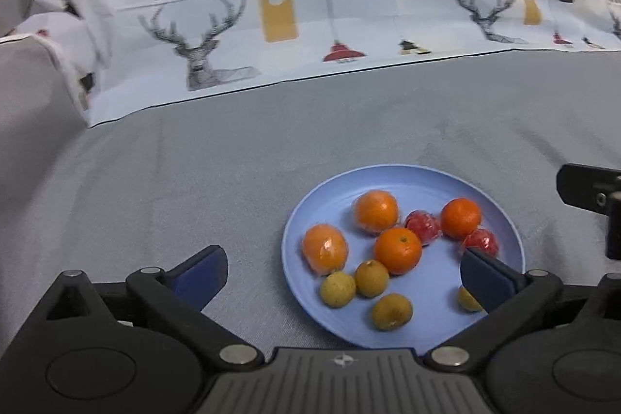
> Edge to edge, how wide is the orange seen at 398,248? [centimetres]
about 3.8 centimeters
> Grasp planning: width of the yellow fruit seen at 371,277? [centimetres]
about 2.6 centimeters
